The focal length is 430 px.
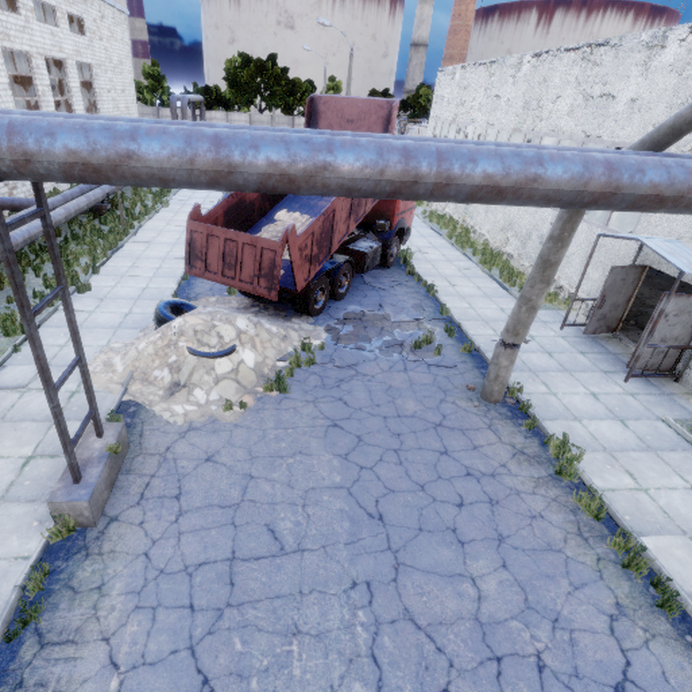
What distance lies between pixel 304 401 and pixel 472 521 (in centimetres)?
414

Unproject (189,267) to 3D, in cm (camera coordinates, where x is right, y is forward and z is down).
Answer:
(-423, 1143, -209)

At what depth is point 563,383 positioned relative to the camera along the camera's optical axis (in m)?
11.3

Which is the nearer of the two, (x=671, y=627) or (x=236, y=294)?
(x=671, y=627)

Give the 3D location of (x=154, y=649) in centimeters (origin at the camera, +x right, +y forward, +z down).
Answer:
(-228, 484, 361)

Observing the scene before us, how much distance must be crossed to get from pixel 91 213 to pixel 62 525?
61.4 feet

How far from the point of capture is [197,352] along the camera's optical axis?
948 centimetres

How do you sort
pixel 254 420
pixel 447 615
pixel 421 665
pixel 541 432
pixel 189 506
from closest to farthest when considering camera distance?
1. pixel 421 665
2. pixel 447 615
3. pixel 189 506
4. pixel 254 420
5. pixel 541 432

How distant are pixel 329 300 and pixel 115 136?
10.7m

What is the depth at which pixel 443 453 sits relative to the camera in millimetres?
8452

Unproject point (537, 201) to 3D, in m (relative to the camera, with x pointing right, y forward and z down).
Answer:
(2.07, 4.93, -1.56)

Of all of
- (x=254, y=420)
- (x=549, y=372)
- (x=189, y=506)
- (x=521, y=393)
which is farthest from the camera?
(x=549, y=372)

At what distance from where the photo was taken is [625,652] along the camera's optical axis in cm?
557

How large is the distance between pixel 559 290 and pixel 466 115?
13.6 metres

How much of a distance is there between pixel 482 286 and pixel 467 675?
13990 mm

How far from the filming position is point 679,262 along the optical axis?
10.4 meters

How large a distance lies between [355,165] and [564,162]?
222 centimetres

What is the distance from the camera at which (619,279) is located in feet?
42.8

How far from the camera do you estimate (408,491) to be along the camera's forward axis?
295 inches

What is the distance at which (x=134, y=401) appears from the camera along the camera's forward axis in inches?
347

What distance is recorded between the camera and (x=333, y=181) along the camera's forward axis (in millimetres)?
4438

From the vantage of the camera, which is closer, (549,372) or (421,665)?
(421,665)

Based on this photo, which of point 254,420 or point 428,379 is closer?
point 254,420
